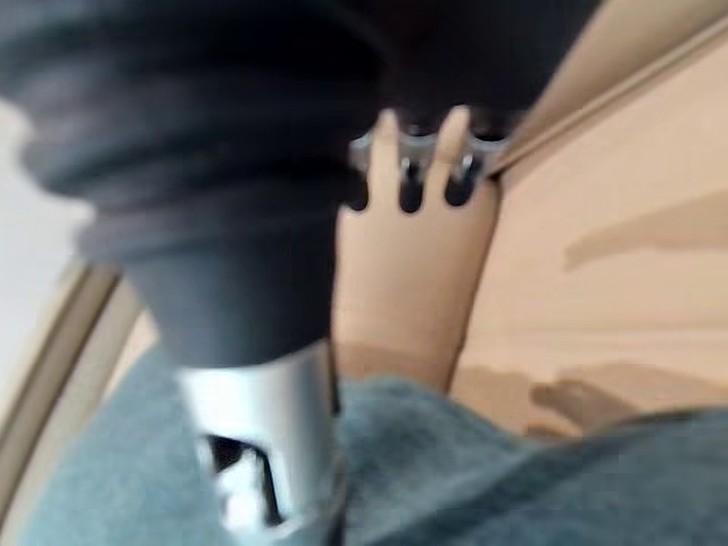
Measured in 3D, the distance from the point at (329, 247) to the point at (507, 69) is 58mm.
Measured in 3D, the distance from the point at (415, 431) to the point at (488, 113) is 118mm.
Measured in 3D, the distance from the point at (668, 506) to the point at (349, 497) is 89mm.
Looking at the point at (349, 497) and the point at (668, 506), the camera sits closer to the point at (668, 506).
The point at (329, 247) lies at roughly 57mm from the camera.
